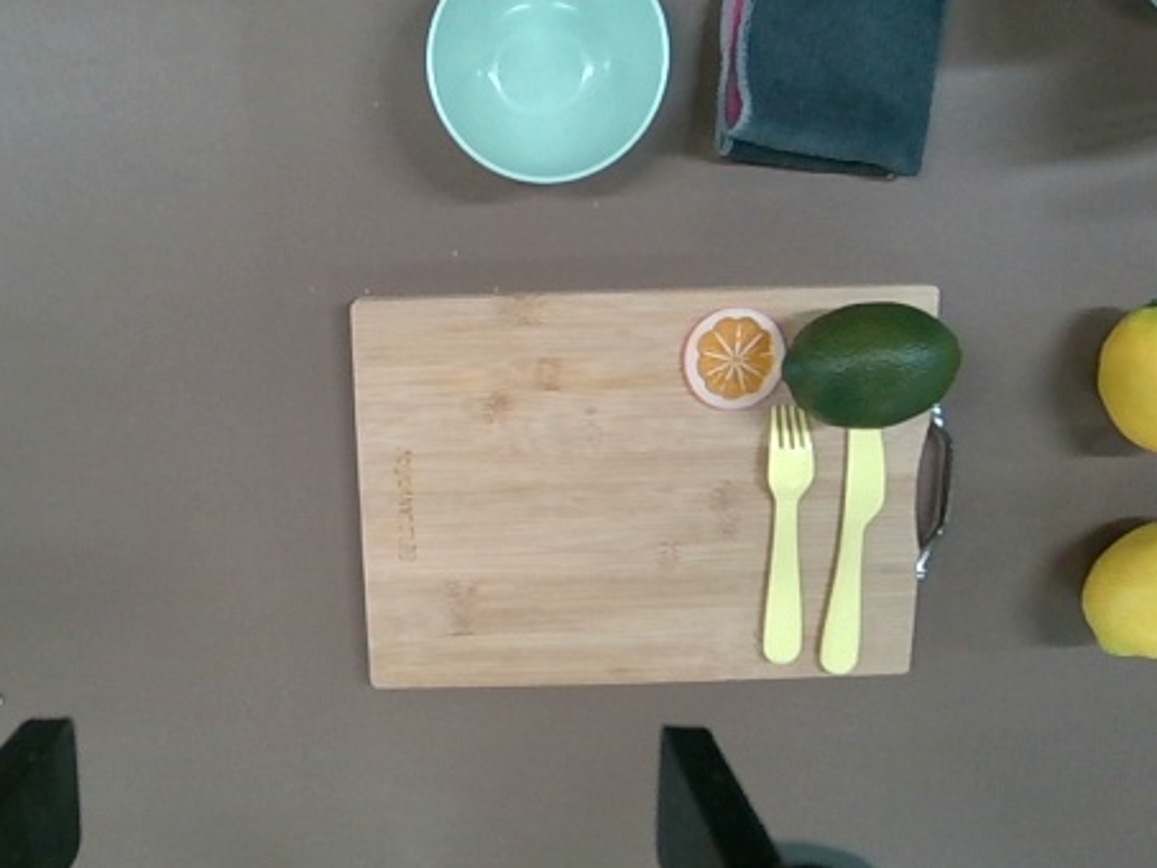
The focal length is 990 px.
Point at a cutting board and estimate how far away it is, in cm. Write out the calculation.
Pixel: (591, 486)
Edges: (359, 494), (941, 480)
Size in the image = √((941 − 359)² + (494 − 480)²) = 582 px
Actual size ≈ 34.1 cm
Depth = focal length × actual size / size in the image = 990 × 34.1 / 582 = 58.0 cm
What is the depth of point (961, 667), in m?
0.608
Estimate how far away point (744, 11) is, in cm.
51.3
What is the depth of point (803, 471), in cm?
55.8
